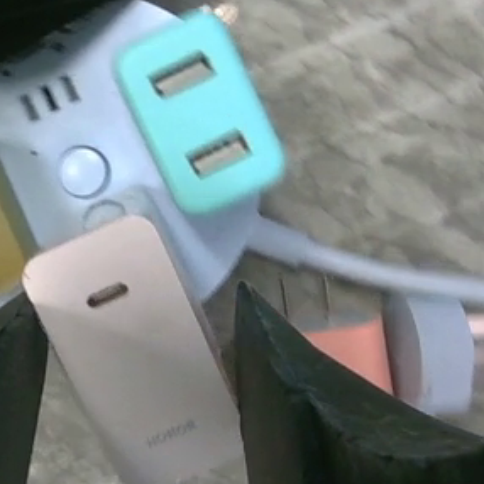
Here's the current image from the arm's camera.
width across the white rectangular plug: 3.0 cm
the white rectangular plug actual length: 5.6 cm
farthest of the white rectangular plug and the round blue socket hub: the round blue socket hub
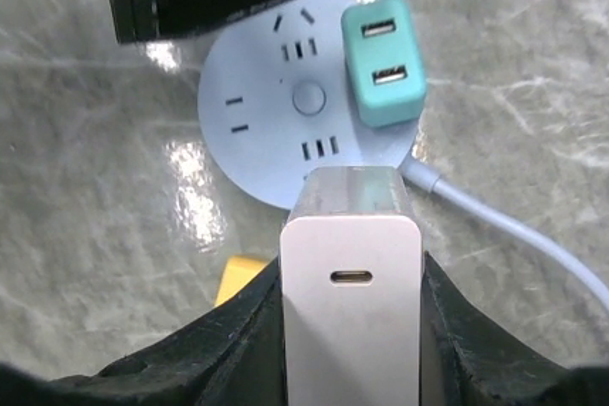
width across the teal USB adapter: 2.7 cm
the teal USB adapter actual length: 4.8 cm
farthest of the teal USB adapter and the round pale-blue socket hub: the round pale-blue socket hub
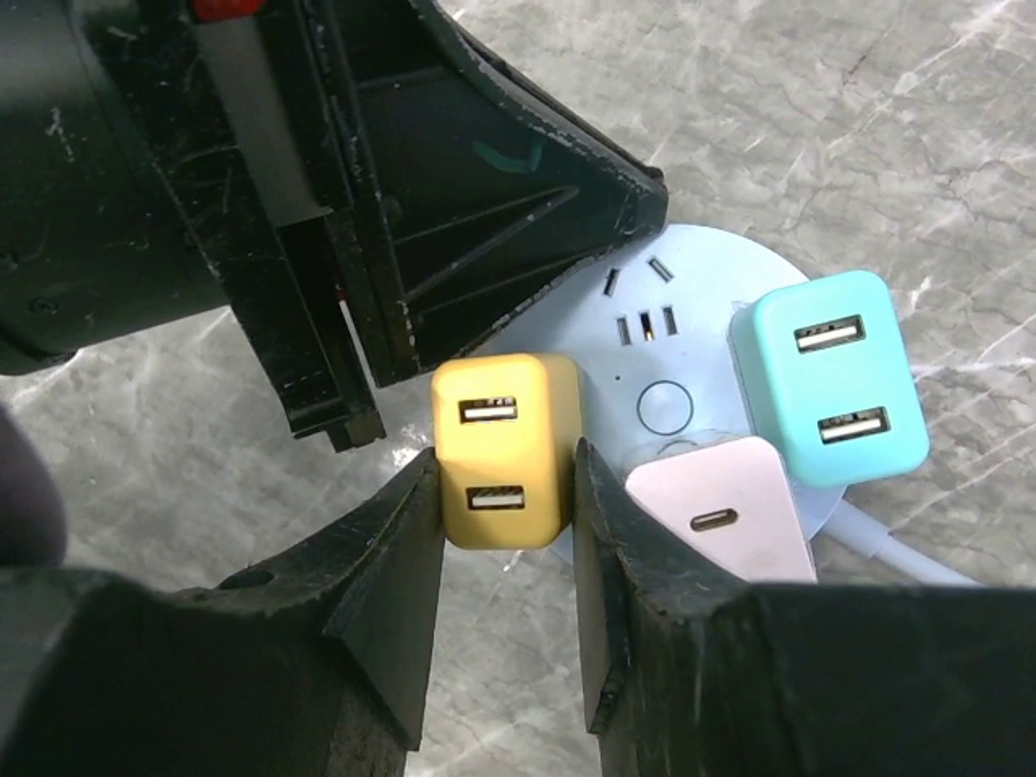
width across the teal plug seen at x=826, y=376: 3.5 cm
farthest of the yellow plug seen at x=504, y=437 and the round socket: the round socket
